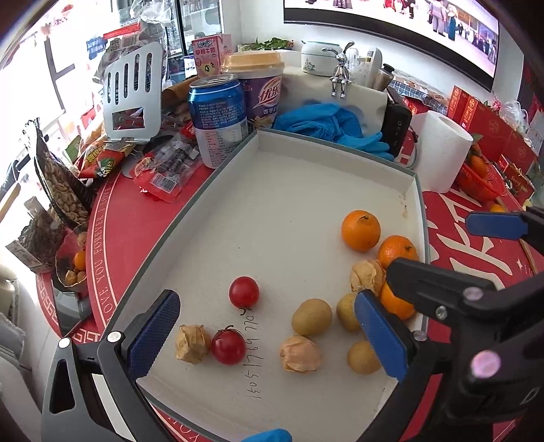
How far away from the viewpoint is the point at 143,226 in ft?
0.676

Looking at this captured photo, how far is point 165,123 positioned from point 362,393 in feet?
1.255

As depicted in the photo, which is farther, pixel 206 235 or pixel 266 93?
pixel 266 93

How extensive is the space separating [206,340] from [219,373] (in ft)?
0.102

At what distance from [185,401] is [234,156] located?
23.3cm

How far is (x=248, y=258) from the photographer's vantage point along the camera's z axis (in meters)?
0.175

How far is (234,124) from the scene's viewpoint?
203 mm

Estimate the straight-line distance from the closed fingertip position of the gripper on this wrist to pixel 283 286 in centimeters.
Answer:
3.3

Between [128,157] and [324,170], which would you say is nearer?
[324,170]

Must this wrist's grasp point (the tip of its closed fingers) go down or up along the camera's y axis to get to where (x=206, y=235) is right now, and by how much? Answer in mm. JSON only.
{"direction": "up", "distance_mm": 31}

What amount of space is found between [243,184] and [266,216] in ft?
0.176

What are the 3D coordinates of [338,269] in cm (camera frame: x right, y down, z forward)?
(6.0, 3.2, 16.6)

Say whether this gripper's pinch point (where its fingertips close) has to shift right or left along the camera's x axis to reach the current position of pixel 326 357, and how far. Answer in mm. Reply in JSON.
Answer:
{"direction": "right", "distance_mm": 43}

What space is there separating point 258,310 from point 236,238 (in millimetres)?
69

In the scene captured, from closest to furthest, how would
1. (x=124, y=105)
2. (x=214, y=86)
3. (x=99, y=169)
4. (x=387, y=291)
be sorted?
(x=387, y=291), (x=214, y=86), (x=124, y=105), (x=99, y=169)

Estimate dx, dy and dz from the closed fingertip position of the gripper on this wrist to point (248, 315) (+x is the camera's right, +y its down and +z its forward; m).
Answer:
(-0.013, 0.027, 0.016)

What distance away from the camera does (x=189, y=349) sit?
0.109 meters

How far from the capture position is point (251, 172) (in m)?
0.241

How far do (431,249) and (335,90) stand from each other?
0.226 meters

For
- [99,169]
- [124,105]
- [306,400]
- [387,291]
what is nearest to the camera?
[306,400]

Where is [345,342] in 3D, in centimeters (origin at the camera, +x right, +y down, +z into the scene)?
(5.8, 8.1, 13.1)

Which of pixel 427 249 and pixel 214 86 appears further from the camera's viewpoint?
pixel 214 86

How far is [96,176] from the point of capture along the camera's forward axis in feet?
0.800

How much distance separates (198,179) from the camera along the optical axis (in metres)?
0.243

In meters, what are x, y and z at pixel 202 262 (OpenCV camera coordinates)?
(-0.056, 0.026, 0.174)

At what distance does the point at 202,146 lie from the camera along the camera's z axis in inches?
8.75

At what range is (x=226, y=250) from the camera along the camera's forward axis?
180 mm
